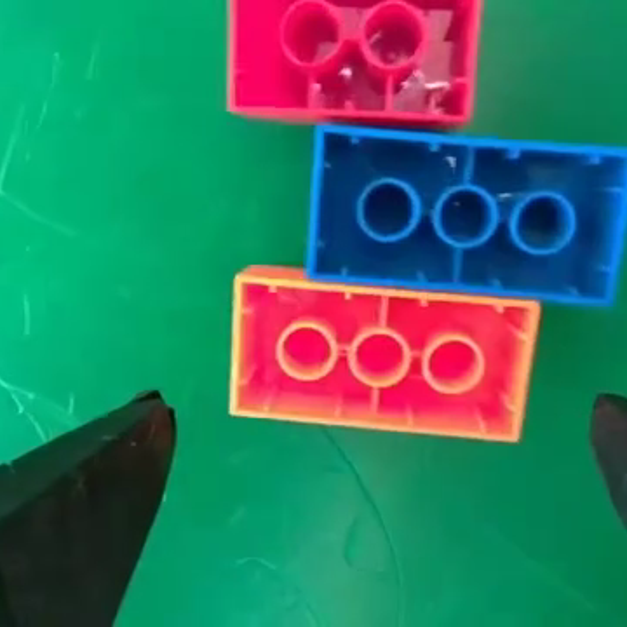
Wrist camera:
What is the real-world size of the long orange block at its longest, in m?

0.070

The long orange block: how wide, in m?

0.034

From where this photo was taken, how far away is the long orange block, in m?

0.136

